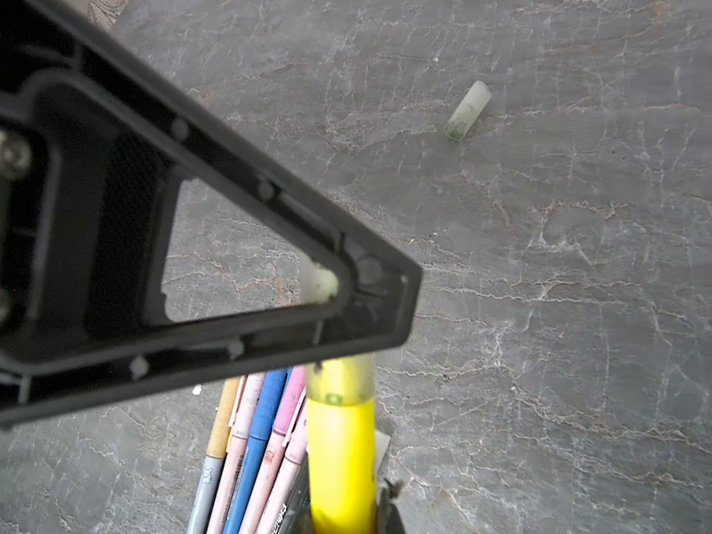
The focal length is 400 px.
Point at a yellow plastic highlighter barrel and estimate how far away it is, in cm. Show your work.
Pixel: (339, 380)
Edges: (312, 514), (375, 512)
Span in the image = sqrt((375 - 312)^2 + (514 - 512)^2) = 63 px
Real span: about 1.4 cm
Depth = focal length * real span / span in the image = 400 * 1.4 / 63 = 8.9 cm
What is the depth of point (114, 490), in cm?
31.2
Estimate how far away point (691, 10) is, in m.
0.243
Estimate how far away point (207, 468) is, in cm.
27.0
